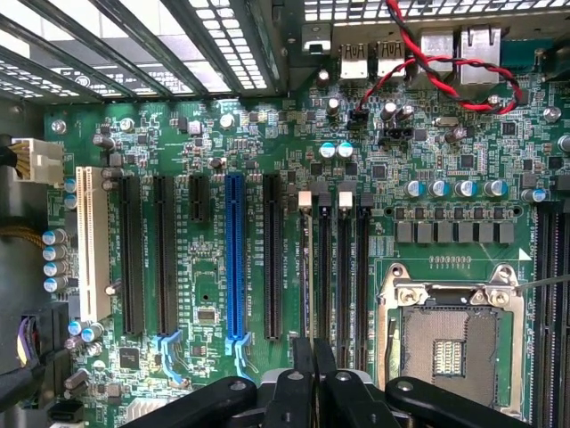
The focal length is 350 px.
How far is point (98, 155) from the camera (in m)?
0.201
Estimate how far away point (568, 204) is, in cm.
16.3
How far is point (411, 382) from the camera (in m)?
0.099
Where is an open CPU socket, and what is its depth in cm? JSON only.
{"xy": [455, 343], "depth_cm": 18.7}
